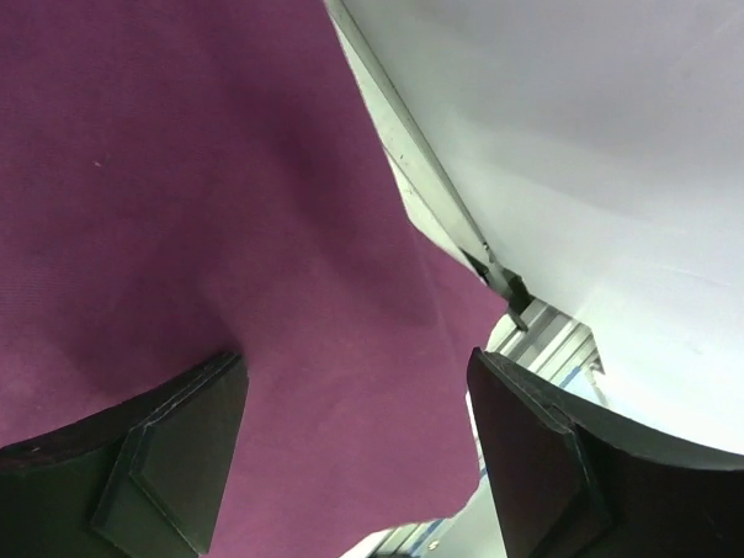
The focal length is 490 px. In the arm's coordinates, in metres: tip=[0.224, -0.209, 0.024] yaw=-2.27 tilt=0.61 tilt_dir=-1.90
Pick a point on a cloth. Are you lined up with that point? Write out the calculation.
Cloth: at (181, 197)
Where the gripper would land if it went straight down: (318, 323)
Offset right in the image ~ -0.034 m
Offset up in the image ~ 0.054 m
Image right, in the arm's axes = (cos(yaw), sin(yaw)) = (cos(-2.27), sin(-2.27)) = (-0.644, -0.765)
Image up, in the arm's axes = (-sin(yaw), cos(yaw)) = (0.765, -0.644)
Move = offset right * image right + offset up * image up = -0.034 * (-0.644, -0.765) + 0.054 * (0.765, -0.644) = (0.063, -0.009) m
Goal = tip + move = (0.224, -0.209) + (0.063, -0.009) = (0.287, -0.218) m
Distance to move = sqrt(0.063**2 + (-0.009)**2) = 0.064 m
Lined up (within 0.02 m)? 0.064 >= 0.02, so no
